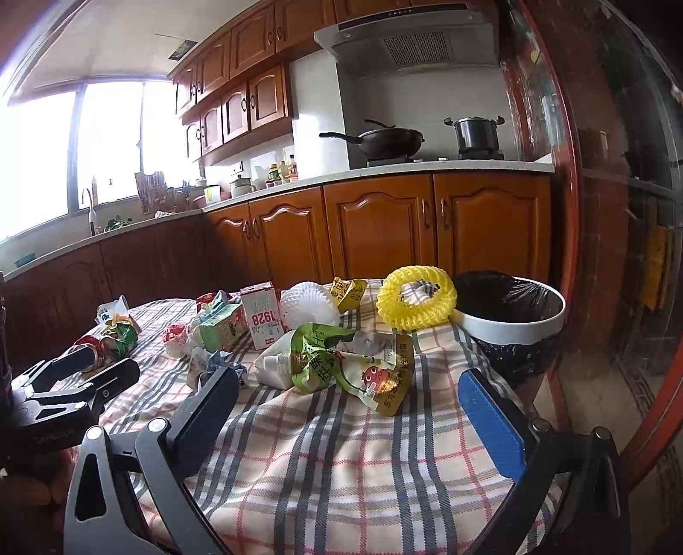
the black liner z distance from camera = 391 millimetres
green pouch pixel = (342, 363)
